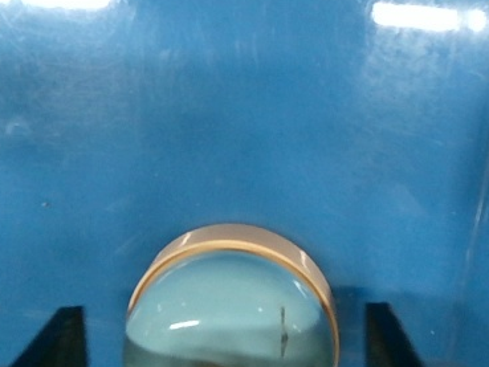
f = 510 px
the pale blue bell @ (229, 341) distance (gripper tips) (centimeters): 3.8
